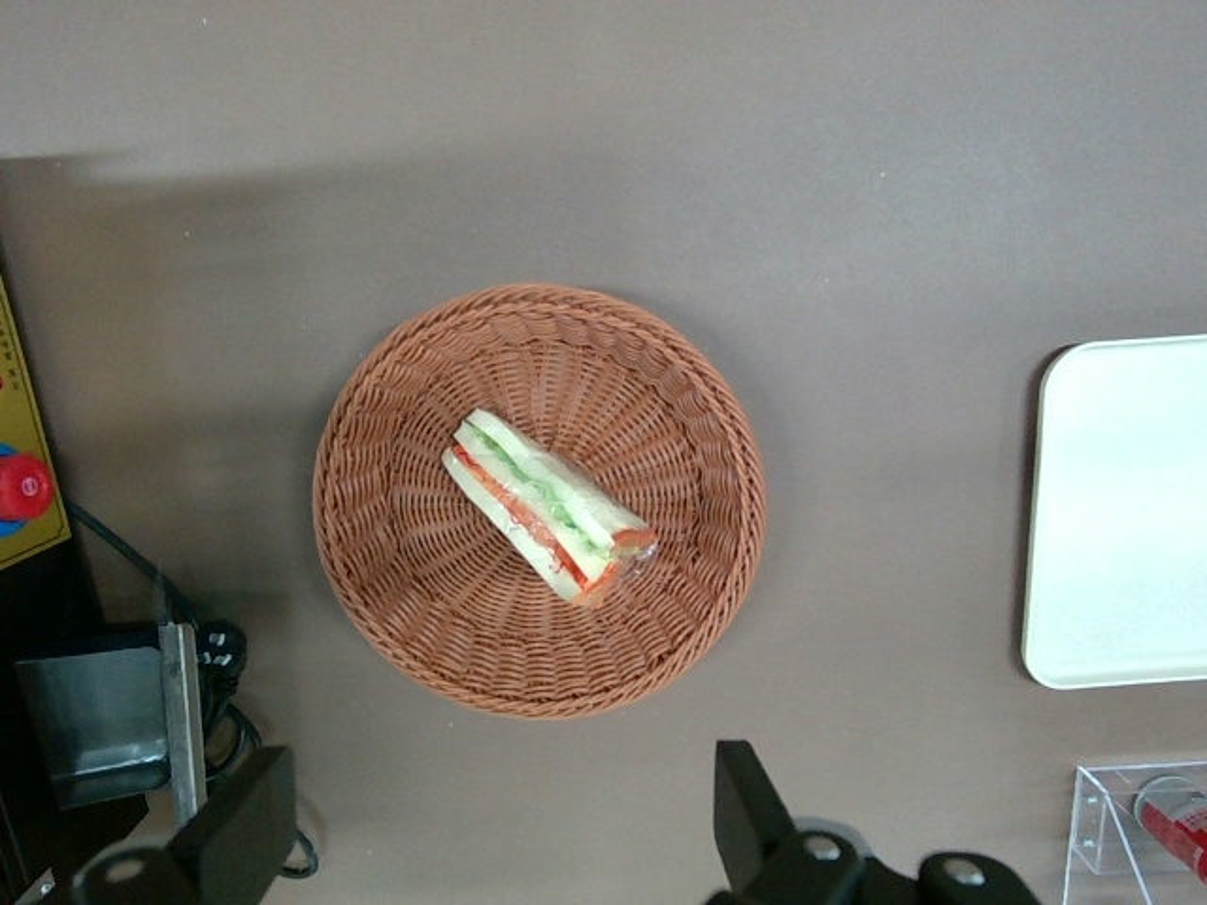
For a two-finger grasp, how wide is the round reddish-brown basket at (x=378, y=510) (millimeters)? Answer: 292 millimeters
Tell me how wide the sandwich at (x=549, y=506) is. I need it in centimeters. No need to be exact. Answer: 6 centimeters
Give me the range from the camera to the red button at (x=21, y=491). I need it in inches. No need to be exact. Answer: 18 inches
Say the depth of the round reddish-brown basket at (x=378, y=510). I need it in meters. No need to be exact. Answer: 0.51 meters
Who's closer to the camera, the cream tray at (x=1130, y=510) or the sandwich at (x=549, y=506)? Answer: the sandwich
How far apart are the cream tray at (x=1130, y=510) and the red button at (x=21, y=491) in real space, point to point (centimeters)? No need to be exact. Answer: 75 centimeters
